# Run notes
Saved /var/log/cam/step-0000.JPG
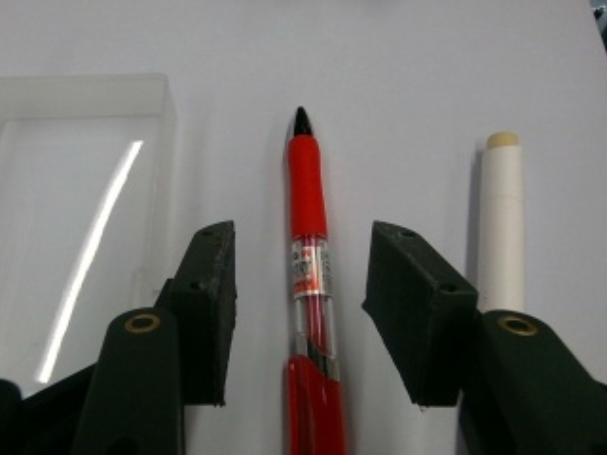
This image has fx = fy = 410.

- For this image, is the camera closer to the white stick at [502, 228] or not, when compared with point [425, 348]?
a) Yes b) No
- b
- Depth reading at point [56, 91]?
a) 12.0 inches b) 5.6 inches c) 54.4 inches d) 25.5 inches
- b
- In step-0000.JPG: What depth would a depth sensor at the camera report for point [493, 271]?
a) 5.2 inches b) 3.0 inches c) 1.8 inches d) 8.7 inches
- a
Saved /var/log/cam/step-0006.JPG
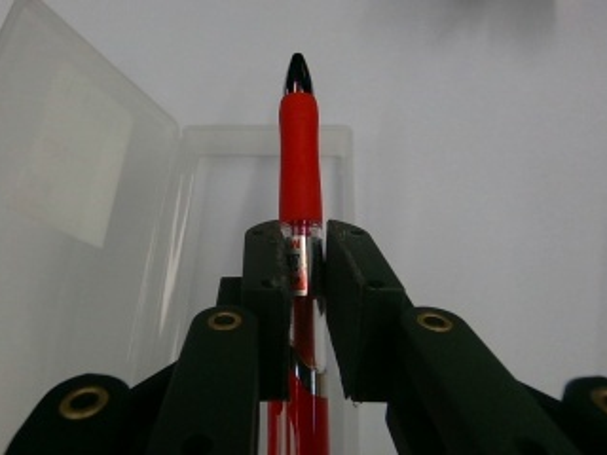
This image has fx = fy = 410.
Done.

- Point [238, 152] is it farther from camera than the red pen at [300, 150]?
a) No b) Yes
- b
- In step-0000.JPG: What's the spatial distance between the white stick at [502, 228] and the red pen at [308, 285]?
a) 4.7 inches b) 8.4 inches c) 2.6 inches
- c
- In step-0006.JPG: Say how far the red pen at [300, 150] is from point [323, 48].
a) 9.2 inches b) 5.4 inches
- b
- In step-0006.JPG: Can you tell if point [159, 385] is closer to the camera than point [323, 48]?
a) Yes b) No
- a
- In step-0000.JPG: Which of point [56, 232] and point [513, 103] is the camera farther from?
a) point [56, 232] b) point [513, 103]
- b
